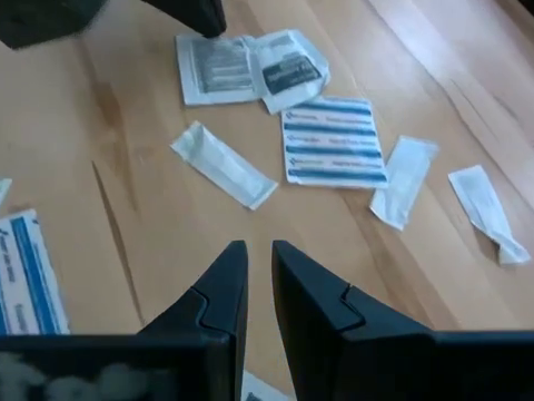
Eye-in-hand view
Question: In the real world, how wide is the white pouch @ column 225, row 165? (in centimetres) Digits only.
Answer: 2.2

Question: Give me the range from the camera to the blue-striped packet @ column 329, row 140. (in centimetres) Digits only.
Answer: 21.6

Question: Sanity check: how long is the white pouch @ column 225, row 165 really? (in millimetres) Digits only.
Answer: 60

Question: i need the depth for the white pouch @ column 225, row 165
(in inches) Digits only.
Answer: 7.9

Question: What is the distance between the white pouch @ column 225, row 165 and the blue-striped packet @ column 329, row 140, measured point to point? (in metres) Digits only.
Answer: 0.066

